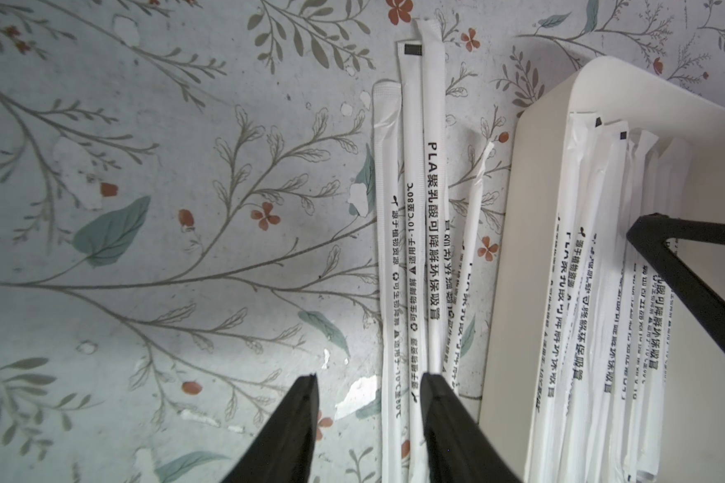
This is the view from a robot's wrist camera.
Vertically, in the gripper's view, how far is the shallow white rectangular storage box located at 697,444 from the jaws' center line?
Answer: Down 12.4 centimeters.
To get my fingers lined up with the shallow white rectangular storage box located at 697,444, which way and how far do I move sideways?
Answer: Right 22.6 centimeters.
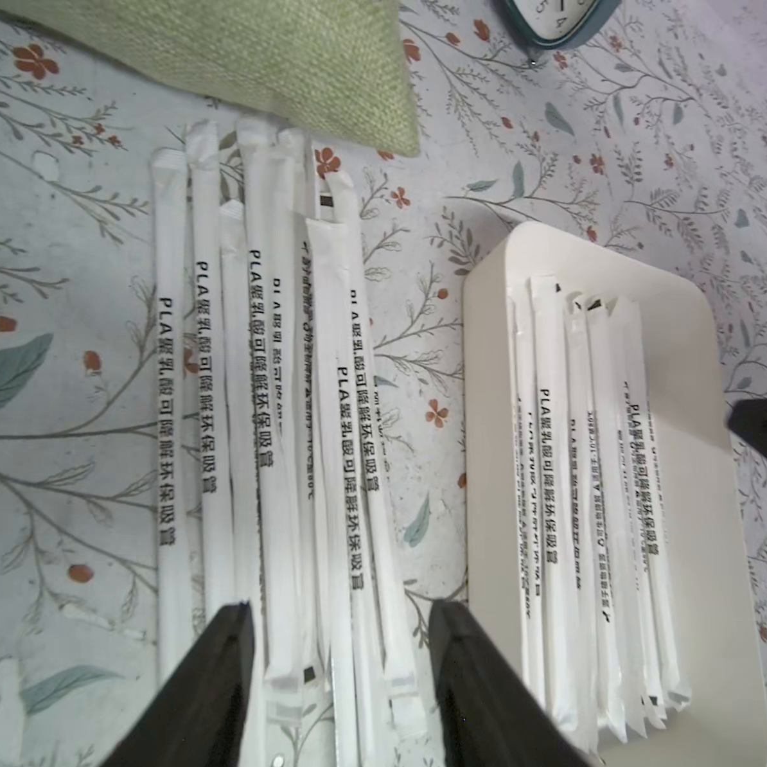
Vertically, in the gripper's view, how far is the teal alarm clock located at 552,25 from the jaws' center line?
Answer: Up 15.6 centimeters.
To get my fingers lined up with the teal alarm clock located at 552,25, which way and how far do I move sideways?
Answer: Right 13.2 centimeters.
